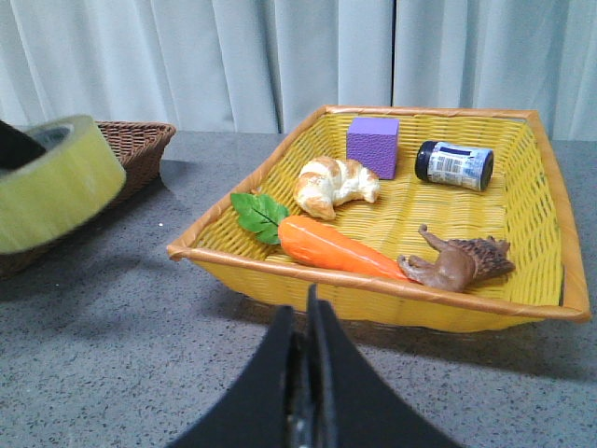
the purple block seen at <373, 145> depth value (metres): 0.558
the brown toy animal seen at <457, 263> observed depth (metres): 0.364
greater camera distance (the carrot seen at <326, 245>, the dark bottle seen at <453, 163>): dark bottle
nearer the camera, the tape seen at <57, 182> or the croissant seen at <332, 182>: tape
